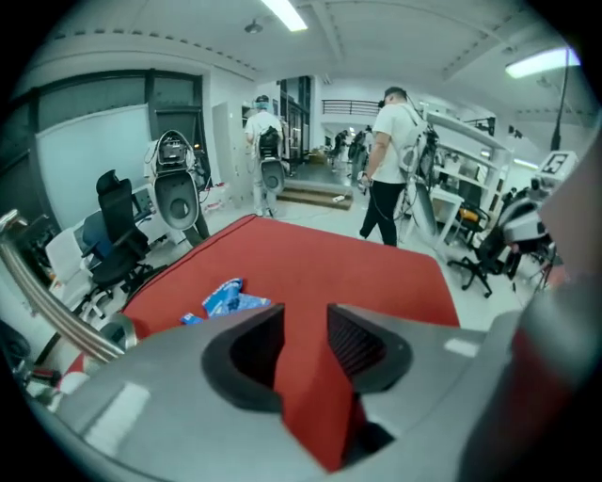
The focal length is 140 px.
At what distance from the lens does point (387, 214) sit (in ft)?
3.946

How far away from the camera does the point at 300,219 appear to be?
2.111 m

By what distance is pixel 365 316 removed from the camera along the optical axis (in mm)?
79

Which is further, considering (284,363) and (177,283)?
(177,283)

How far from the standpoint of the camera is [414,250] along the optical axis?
1.505m

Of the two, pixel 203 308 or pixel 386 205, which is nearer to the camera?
pixel 203 308

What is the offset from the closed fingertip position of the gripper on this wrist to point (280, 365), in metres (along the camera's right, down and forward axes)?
(-0.035, 0.107, 0.025)

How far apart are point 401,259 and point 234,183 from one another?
2572mm

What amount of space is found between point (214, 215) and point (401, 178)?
8.504ft

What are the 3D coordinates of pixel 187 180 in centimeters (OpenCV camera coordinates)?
(-87.8, -41.3, 86.9)

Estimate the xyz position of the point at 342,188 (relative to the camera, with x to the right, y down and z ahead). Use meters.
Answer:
(0.822, -0.934, 2.767)

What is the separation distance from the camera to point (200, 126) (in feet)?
5.888

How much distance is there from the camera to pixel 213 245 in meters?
0.327

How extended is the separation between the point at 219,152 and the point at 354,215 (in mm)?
2528

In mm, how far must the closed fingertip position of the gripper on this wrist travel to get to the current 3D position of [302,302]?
116

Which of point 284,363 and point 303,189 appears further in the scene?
point 303,189

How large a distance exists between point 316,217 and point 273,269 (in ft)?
6.375

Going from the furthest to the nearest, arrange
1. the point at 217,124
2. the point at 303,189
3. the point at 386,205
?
1. the point at 303,189
2. the point at 217,124
3. the point at 386,205

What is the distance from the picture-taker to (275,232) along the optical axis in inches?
15.01

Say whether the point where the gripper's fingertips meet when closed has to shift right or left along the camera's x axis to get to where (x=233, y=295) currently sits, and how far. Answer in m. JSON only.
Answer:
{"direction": "left", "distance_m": 0.114}

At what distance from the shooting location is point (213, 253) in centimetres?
30.2

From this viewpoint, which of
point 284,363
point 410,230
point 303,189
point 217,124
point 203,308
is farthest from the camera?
point 303,189

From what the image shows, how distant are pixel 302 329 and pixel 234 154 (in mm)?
2578

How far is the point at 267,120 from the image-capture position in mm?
1562

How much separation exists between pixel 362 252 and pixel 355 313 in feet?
0.823

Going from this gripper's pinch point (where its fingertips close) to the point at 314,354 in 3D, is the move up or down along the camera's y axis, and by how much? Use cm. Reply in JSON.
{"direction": "down", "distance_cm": 9.9}

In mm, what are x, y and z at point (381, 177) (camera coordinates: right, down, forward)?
(657, -475, 1049)
